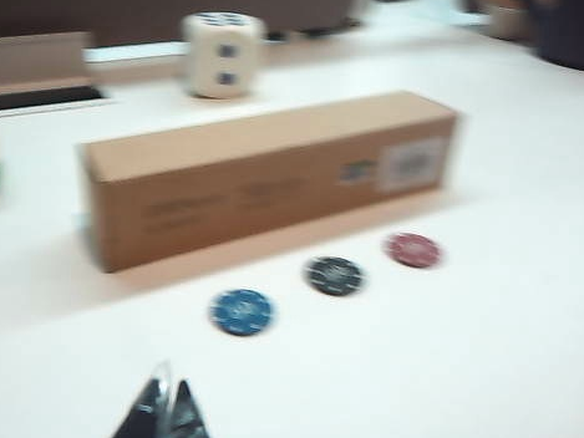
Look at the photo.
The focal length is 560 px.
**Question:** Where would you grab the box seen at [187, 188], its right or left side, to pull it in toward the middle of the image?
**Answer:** right

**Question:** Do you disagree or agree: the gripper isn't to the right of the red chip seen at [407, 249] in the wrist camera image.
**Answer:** agree

